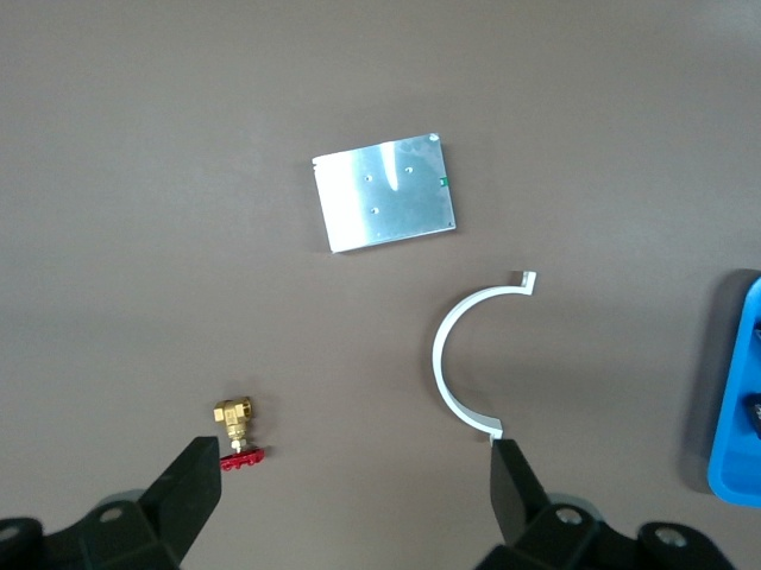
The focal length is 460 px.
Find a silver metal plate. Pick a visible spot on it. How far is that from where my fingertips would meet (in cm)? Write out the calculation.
Where the fingertips would meet: at (355, 464), depth ≈ 16.4 cm
Silver metal plate: at (384, 192), depth ≈ 46.9 cm
Ahead = object depth − fingertip depth = 46.9 − 16.4 = 30.5 cm
Right of the fingertips ≈ 1.1 cm
Down from the fingertips ≈ -16.1 cm
Distance = √(ahead² + right² + down²) = √(30.5² + 1.1² + (-16.1)²) = 34.5 cm
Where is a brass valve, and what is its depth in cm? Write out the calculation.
Location: (231, 412)
Opposite edges: (233, 400), (233, 449)
Span in pixels = 449 − 400 = 49 px
Real span ≈ 5.5 cm
Distance = focal length × real span / span in pixels = 460 × 5.5 / 49 = 51.6 cm
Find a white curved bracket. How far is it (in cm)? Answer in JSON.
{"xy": [482, 422], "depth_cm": 51.3}
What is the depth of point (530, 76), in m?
0.492
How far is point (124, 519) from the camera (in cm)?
10.3
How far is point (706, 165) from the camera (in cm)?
49.9
